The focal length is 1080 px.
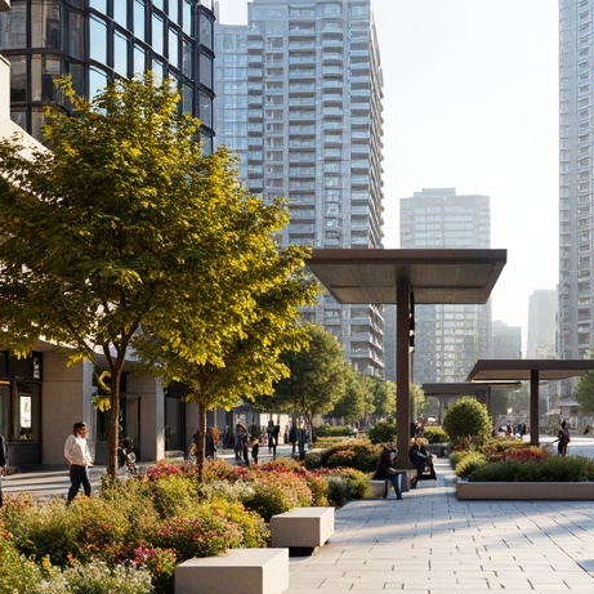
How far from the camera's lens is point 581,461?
87.7 ft

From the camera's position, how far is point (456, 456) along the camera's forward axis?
31.7 metres

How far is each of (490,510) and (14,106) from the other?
29477 millimetres

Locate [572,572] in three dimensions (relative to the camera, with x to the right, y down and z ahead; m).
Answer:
(3.48, 3.49, 13.47)

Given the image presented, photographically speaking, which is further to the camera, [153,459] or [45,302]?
[153,459]

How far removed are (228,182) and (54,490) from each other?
12.9 metres

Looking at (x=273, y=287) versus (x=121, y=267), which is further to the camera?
(x=273, y=287)

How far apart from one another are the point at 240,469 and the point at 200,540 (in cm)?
800

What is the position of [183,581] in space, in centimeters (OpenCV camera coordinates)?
(-104, 266, 1040)

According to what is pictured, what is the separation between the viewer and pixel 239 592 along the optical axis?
10236 millimetres

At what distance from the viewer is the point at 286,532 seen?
15.4 m

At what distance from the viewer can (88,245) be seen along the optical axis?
16.6 m

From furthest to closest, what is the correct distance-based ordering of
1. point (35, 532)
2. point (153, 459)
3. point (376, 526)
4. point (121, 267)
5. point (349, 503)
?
point (153, 459), point (349, 503), point (376, 526), point (121, 267), point (35, 532)

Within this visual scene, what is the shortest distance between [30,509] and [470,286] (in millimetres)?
18910

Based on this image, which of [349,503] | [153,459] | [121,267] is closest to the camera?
[121,267]

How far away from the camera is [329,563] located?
47.7 ft

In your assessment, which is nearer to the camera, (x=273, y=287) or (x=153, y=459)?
(x=273, y=287)

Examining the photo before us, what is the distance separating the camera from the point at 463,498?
24.9m

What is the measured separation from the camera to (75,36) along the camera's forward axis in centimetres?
4465

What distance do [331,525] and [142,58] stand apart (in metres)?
37.2

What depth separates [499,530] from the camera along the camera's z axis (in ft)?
61.3

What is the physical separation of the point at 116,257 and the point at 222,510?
488 centimetres

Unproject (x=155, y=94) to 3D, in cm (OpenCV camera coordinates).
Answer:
(-237, -343, 1864)
